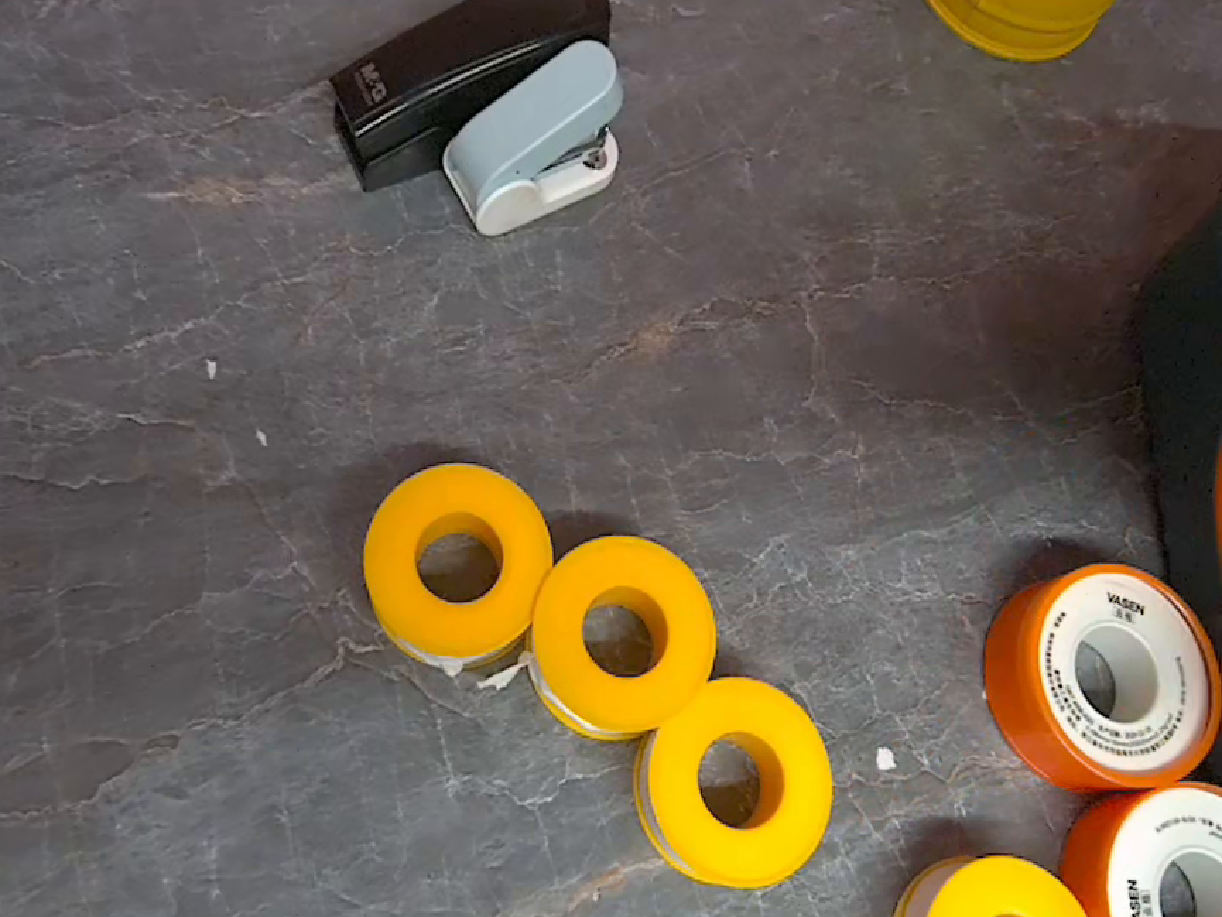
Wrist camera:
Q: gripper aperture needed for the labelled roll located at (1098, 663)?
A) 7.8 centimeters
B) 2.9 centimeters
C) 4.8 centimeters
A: A
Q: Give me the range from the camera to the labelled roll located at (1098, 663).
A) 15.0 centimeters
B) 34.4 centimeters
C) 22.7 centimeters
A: B
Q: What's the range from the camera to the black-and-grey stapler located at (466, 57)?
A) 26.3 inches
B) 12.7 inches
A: B
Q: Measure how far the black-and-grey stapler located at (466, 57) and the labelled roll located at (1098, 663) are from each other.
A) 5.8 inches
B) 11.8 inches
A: B
